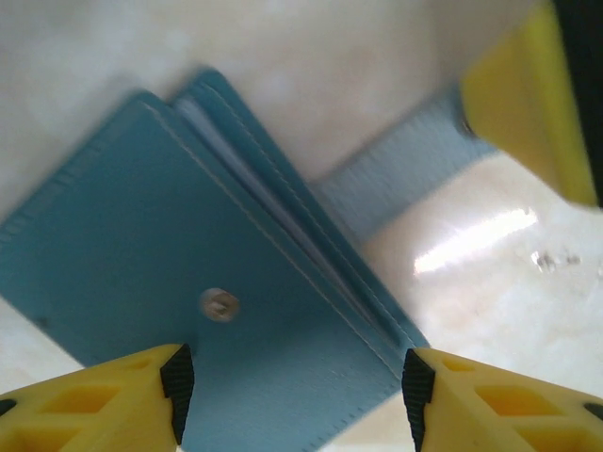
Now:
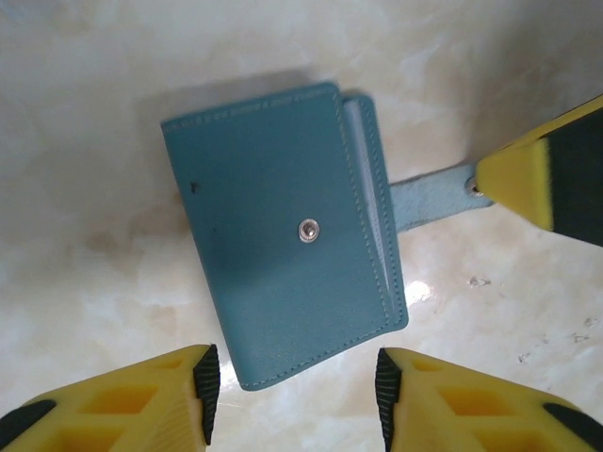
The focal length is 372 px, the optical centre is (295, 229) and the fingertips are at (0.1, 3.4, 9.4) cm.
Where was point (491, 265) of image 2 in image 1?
[576, 233]
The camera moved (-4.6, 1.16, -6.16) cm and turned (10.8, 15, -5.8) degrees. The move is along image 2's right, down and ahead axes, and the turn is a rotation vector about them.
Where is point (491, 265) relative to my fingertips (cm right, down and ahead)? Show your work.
Match in image 1: (576, 233)
Lens distortion: small
Without the rotation = (576, 233) rotated by (-10.8, -15, 5.8) degrees = (446, 320)
Disparity in y = 320 − 265 = 55 px
Pixels from centre = 320 − 229 = 91 px
Depth = (focal length × move down − pixels from centre × move ahead) ÷ disparity = (372 × 1.16 − 91 × (-6.16)) ÷ 55 = (431.52 − (-560.56)) ÷ 55 = 992.08 ÷ 55 = 18.0 cm
Right of the camera = (x − centre x) × depth ÷ focal length = (491 − 295) × 18.0 ÷ 372 = 9.5 cm
Down from the camera = (y − centre y) × depth ÷ focal length = (265 − 229) × 18.0 ÷ 372 = 1.7 cm
Offset = (right, down, depth) − fingertips = (9.5, 1.7, 18.0) − (0.1, 3.4, 9.4) = (9.4, -1.7, 8.6) cm
Between the fingers? no
